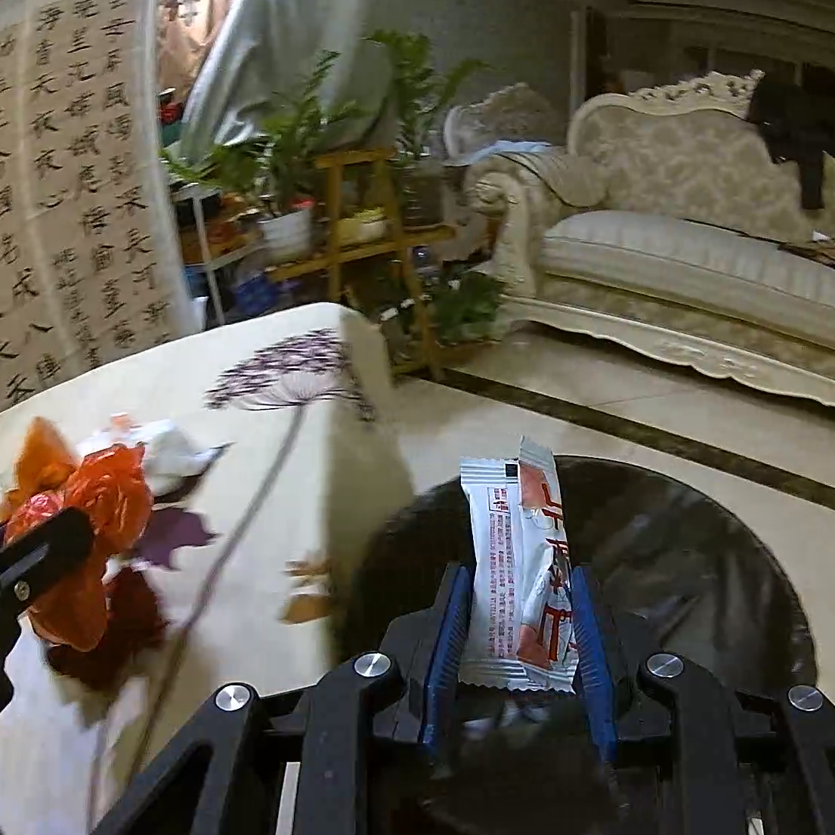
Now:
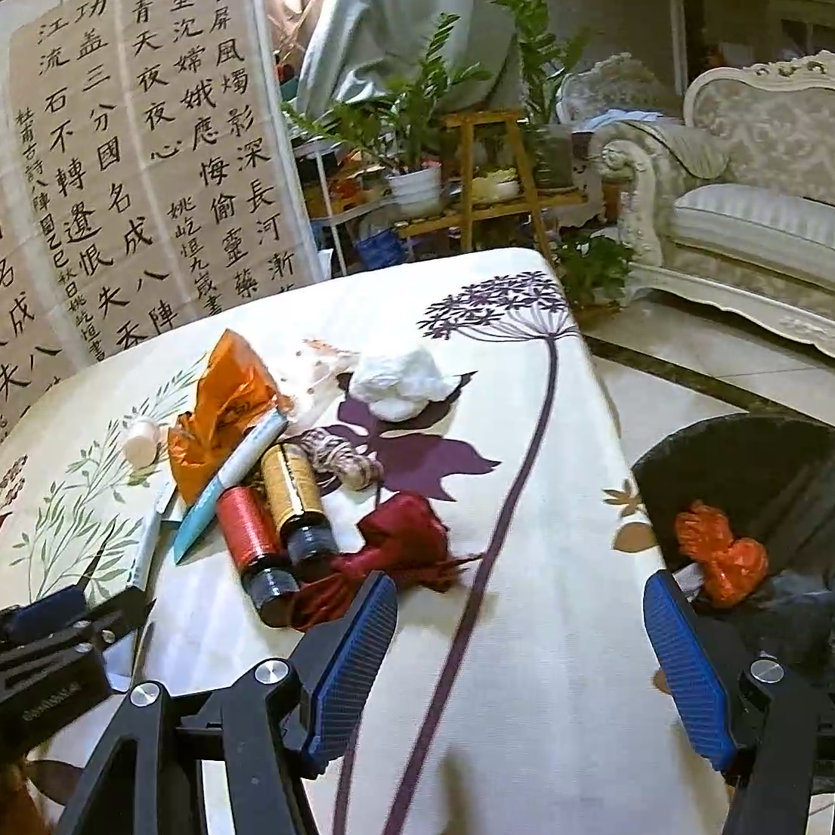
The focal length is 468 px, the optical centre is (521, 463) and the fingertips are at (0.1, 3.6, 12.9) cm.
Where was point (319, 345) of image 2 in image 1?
[122, 421]
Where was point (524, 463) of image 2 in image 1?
[232, 537]
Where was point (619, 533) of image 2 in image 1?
[286, 605]
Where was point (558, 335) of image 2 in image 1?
[313, 399]
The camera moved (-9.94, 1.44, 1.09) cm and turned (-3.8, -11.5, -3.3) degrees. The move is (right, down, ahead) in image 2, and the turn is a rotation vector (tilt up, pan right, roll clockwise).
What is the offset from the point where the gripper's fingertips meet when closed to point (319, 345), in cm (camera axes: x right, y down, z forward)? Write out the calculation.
Same point in image 1: (122, 421)
Lens distortion: too large to triangulate
Estimated depth: about 27.9 cm
Right of the camera: about -13.2 cm
Down from the camera: about -7.7 cm
From the fingertips = (right, down, depth) - fingertips = (-13.2, -7.7, 27.9) - (0.1, 3.6, 12.9) = (-13.3, -11.3, 15.0) cm
If I closed now, would that point be between the fingertips? no
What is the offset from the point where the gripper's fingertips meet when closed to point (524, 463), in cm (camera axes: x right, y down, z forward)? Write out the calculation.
Same point in image 1: (232, 537)
Lens distortion: too large to triangulate
Estimated depth: about 20.8 cm
Right of the camera = (x - centre x) * depth / focal length = (524 - 521) * 20.8 / 468 = 0.1 cm
Down from the camera = (y - centre y) * depth / focal length = (463 - 463) * 20.8 / 468 = 0.0 cm
From the fingertips = (right, down, depth) - fingertips = (0.1, 0.0, 20.8) - (0.1, 3.6, 12.9) = (0.0, -3.6, 7.9) cm
If I closed now, would that point be between the fingertips? no
